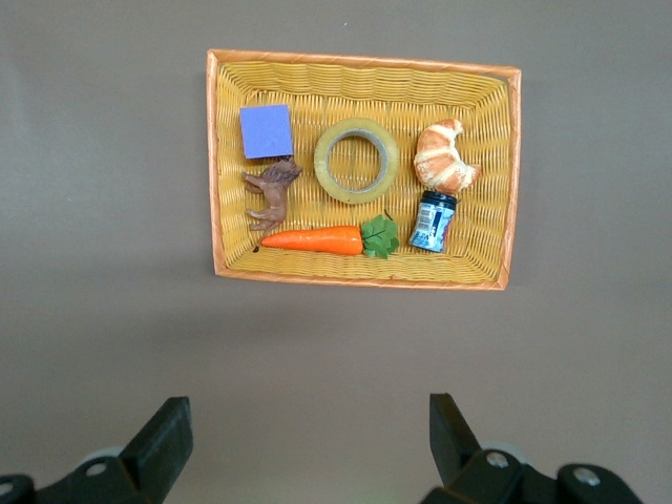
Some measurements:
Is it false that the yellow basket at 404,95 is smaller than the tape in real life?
yes

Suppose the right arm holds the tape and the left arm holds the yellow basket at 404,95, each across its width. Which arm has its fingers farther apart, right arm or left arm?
left arm

